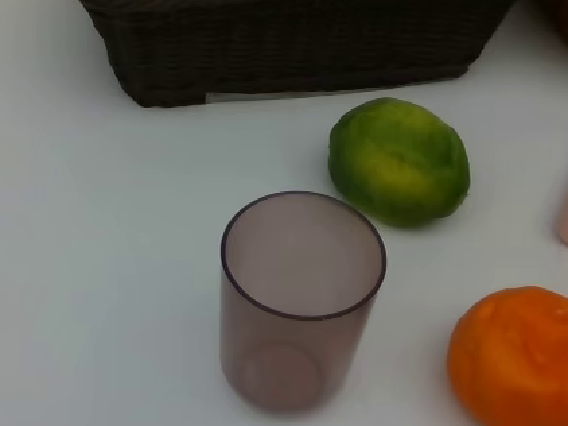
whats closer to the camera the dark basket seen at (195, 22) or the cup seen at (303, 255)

cup

